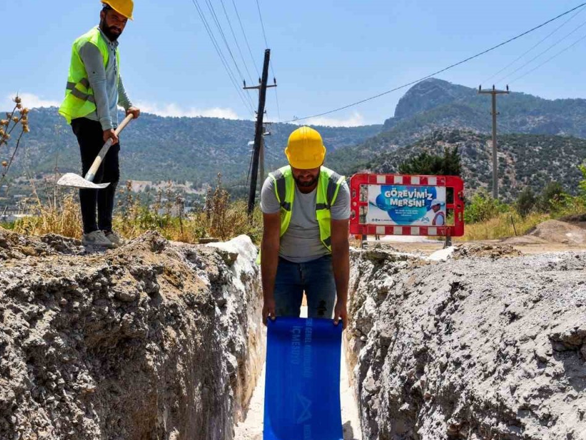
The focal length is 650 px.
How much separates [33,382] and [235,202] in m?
11.5

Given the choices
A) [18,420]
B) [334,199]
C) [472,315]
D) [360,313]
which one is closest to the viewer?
[18,420]

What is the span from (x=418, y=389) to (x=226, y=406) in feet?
6.94

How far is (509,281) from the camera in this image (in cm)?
387

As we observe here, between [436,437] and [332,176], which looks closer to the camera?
[436,437]

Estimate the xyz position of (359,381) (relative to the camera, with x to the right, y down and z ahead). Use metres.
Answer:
(0.62, 1.51, 6.10)

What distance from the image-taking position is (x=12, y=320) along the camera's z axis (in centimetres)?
257

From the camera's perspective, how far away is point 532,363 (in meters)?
2.67

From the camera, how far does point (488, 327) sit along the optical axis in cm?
330

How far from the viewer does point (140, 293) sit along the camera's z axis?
3693 mm

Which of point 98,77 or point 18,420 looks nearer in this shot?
point 18,420

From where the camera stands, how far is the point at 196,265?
556cm

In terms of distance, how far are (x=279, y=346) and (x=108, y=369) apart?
1.47 metres

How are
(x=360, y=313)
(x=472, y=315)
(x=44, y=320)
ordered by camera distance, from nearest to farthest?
(x=44, y=320), (x=472, y=315), (x=360, y=313)

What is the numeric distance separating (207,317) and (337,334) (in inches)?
45.9

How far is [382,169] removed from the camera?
62.5 metres

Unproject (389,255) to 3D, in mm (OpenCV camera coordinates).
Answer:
(1008, 374, 6775)

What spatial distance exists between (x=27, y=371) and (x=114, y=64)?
3.18 m

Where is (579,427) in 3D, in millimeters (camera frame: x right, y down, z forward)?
(980, 711, 2196)

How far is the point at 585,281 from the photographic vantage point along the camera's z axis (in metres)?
3.52

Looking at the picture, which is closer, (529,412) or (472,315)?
(529,412)

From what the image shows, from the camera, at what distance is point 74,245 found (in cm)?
463

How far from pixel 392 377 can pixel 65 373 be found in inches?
92.3
